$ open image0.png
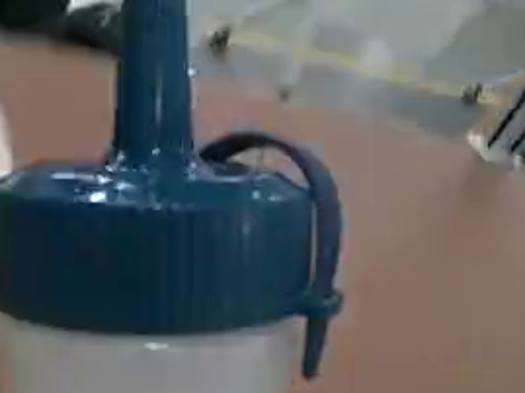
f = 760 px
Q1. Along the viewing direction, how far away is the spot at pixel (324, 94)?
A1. 3.27 m

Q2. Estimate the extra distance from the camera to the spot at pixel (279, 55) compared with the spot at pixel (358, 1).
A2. 0.46 m

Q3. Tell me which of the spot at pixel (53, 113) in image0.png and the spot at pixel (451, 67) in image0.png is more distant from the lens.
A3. The spot at pixel (451, 67) in image0.png

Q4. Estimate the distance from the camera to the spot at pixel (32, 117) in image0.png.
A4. 0.61 m

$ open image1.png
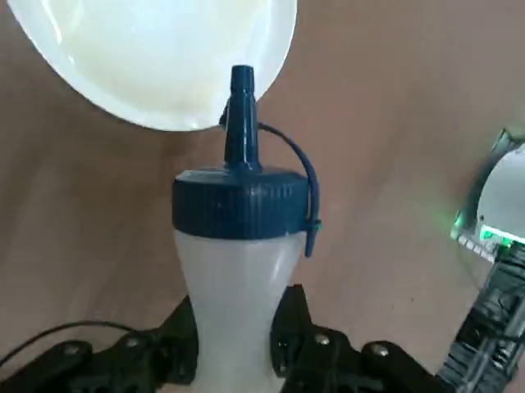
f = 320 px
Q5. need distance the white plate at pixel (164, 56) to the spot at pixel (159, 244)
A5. 0.15 m

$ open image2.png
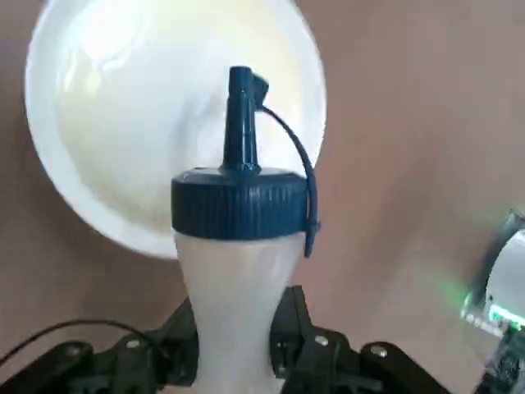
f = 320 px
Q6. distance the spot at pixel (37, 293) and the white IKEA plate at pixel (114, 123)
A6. 0.11 m

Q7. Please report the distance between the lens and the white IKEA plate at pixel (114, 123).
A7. 0.18 m

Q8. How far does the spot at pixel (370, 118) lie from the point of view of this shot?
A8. 0.30 m

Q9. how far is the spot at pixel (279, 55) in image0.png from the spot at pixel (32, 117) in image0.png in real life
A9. 2.73 m

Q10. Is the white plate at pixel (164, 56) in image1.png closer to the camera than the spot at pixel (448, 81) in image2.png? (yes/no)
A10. Yes

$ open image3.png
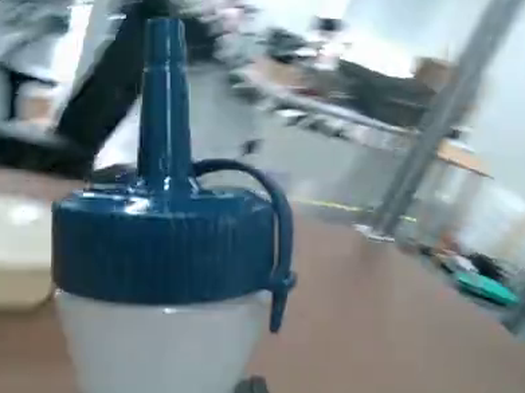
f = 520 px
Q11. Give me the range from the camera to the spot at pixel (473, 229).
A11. 3.80 m

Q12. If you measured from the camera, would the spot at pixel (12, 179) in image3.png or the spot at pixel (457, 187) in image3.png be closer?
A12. The spot at pixel (12, 179) in image3.png

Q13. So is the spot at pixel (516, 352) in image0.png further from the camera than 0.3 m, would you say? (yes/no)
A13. Yes

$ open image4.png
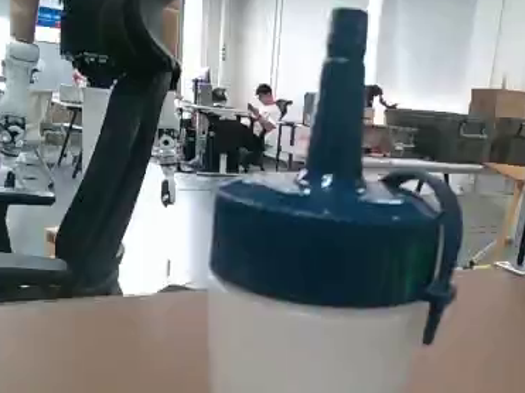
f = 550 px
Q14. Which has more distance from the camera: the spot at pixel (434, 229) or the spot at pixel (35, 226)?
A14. The spot at pixel (35, 226)

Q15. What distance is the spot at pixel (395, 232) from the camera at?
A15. 0.10 m

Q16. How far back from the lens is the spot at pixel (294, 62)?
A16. 6.10 m

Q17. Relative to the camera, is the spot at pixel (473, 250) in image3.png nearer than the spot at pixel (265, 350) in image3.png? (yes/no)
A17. No

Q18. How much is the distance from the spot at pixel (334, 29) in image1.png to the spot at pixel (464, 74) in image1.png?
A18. 0.23 m

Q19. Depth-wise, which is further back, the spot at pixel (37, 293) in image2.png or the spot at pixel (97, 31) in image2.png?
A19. The spot at pixel (37, 293) in image2.png

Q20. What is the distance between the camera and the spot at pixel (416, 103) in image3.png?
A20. 3.00 m

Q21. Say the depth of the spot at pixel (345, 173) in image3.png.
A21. 3.29 m

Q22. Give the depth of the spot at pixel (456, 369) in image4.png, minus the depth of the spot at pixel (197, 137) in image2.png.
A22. 0.17 m

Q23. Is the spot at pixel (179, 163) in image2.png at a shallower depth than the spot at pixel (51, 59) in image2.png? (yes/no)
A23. No

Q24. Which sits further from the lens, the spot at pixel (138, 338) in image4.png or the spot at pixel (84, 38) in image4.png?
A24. The spot at pixel (84, 38) in image4.png

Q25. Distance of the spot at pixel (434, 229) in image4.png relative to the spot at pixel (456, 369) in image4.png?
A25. 0.32 m

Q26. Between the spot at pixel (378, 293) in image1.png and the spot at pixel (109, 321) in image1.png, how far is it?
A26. 0.37 m

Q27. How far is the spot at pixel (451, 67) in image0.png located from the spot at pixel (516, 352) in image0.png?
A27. 3.12 m

